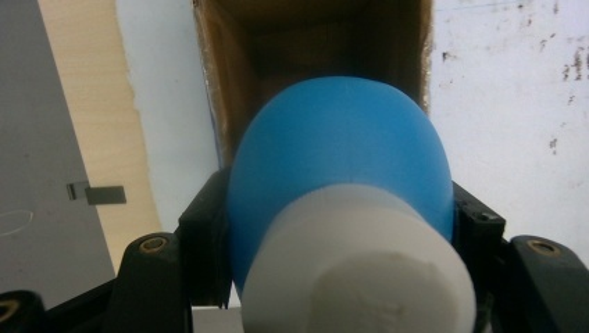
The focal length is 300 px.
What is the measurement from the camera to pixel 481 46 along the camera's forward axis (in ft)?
0.920

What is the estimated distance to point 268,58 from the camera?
28.5 centimetres

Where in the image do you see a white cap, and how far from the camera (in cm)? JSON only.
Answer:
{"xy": [361, 276], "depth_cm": 5.1}

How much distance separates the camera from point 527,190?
315 millimetres

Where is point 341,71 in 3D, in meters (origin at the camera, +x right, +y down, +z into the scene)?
(0.044, -0.091, 0.288)

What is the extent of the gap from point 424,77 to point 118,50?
11.81 inches

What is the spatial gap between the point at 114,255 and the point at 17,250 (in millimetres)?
1124

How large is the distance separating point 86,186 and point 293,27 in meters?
0.301

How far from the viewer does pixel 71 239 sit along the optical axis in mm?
1102

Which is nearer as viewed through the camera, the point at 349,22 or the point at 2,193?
the point at 349,22

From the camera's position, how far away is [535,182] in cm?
31.2

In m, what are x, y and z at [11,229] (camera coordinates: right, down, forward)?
(-1.035, 0.230, 1.095)

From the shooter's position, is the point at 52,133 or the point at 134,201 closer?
the point at 134,201

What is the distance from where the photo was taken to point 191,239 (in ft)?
0.241

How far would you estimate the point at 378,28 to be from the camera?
0.195 m

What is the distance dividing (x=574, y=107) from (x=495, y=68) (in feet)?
0.296

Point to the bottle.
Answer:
[341,151]

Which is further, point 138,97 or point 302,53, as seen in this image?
point 138,97

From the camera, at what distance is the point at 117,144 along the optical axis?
1.083 feet
